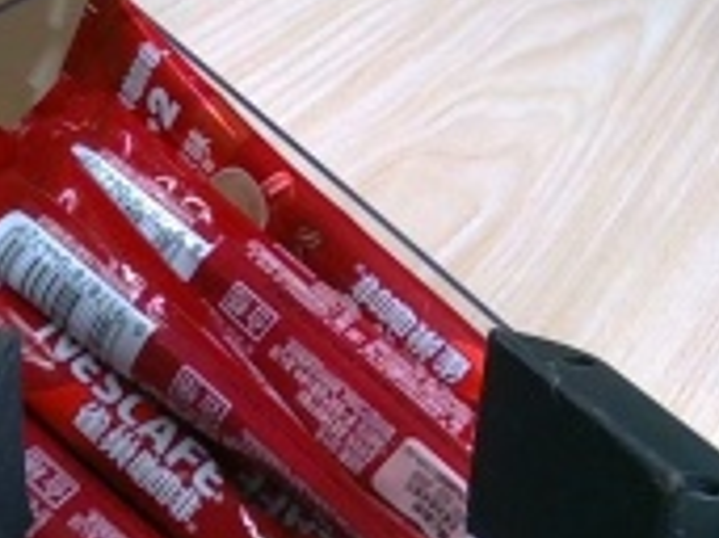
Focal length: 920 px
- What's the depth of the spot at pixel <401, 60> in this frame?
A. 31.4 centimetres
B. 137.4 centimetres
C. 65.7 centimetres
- A
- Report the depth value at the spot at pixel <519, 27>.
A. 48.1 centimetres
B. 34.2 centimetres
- B
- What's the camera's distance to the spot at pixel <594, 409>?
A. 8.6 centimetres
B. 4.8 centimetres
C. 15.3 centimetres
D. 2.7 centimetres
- A
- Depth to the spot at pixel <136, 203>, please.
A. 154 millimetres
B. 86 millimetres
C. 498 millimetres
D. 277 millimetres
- A
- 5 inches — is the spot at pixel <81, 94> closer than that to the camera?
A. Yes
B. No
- B
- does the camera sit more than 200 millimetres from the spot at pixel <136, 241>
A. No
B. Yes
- A
